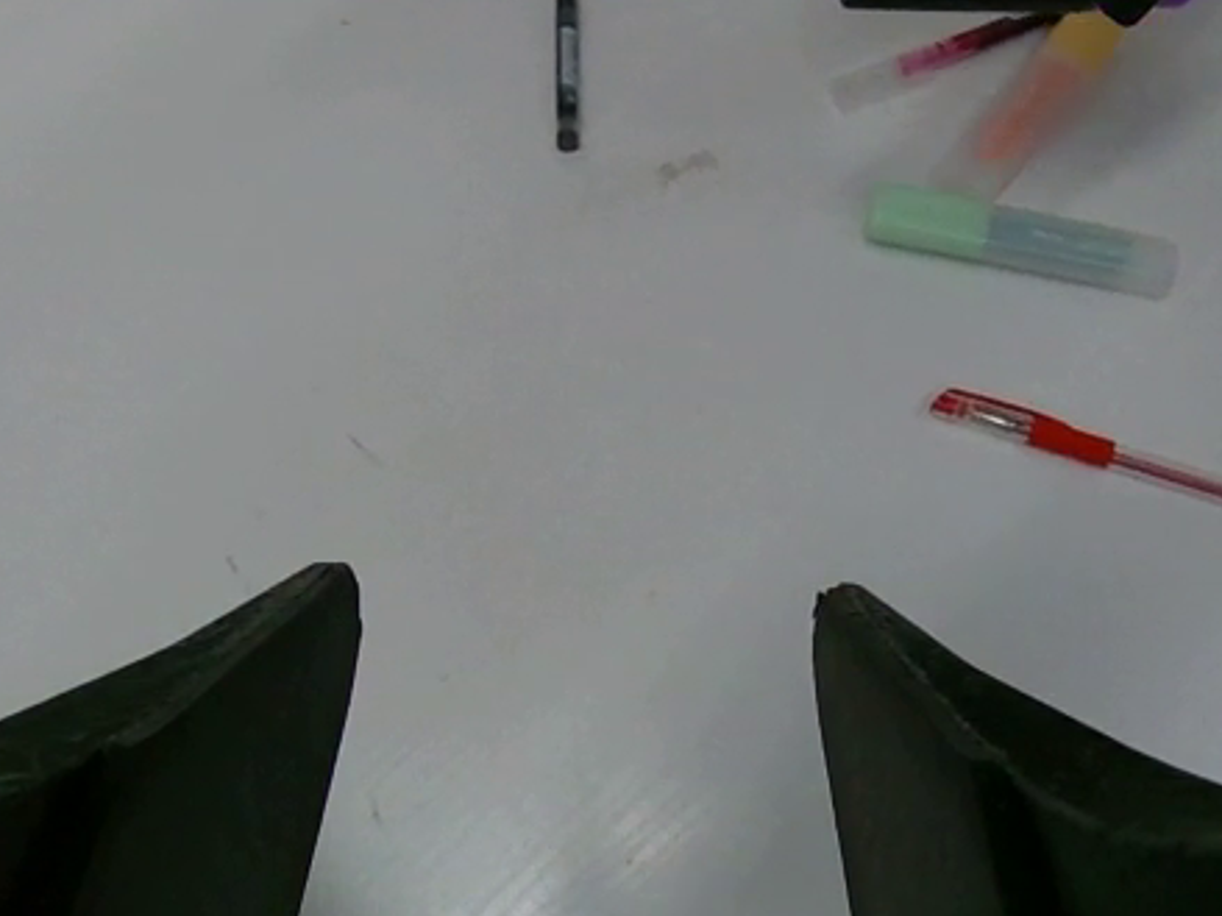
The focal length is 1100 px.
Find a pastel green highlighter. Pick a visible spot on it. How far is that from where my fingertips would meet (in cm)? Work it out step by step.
Where the fingertips would meet: at (578, 602), depth: about 14.9 cm
Pastel green highlighter: at (936, 221), depth: about 41.9 cm
Forward = object depth - fingertip depth = 41.9 - 14.9 = 27.0 cm
Right of the fingertips: about 12.6 cm
Down from the fingertips: about -11.6 cm
Distance = sqrt(forward^2 + right^2 + down^2) = sqrt(27.0^2 + 12.6^2 + (-11.6)^2) = 32.0 cm
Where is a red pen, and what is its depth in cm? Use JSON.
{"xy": [1009, 421], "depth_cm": 39.9}
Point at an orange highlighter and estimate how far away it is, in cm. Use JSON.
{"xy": [1048, 93], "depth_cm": 44.7}
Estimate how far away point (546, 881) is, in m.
0.358
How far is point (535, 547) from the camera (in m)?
0.399
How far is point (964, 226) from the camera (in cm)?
41.8
